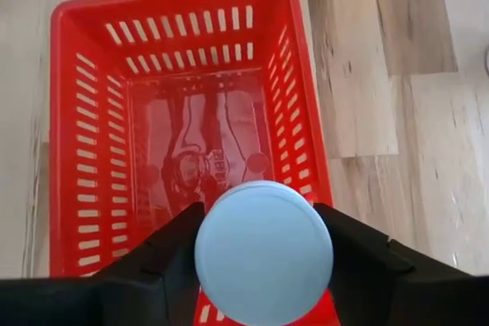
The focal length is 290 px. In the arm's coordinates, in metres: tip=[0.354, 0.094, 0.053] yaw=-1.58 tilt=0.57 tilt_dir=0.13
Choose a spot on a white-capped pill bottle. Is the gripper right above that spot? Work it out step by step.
White-capped pill bottle: pixel (263, 251)
Where the gripper would land: (264, 212)
Offset right in the image ≈ 0.000 m
Offset up in the image ≈ -0.012 m
Image right, in the arm's axes = (cos(yaw), sin(yaw)) = (cos(-1.58), sin(-1.58)) = (-0.009, -1.000)
Image up, in the arm's axes = (-sin(yaw), cos(yaw)) = (1.000, -0.009)
Move = offset right * image right + offset up * image up = 0.000 * (-0.009, -1.000) + (-0.012) * (1.000, -0.009) = (-0.012, 0.000) m
New position = tip + move = (0.354, 0.094) + (-0.012, 0.000) = (0.342, 0.094) m
Distance to move = sqrt((-0.012)^2 + 0.000^2) = 0.012 m
Lined up (within 0.02 m)? 0.012 < 0.02, so yes
